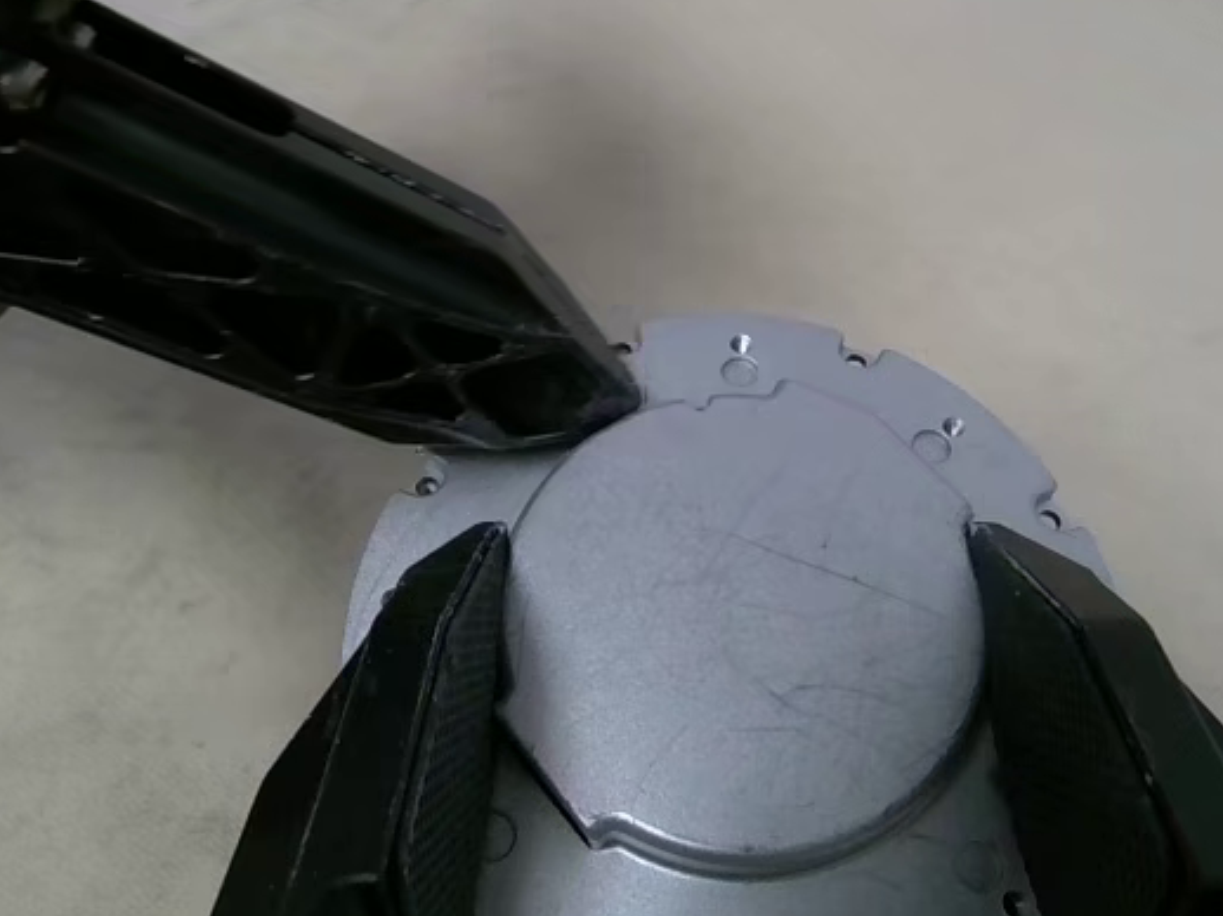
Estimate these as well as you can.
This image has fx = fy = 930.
**Question:** Quick check: width of the central hub near (747, 612)? (in millimeters)
**Answer:** Best guess: 49 mm.

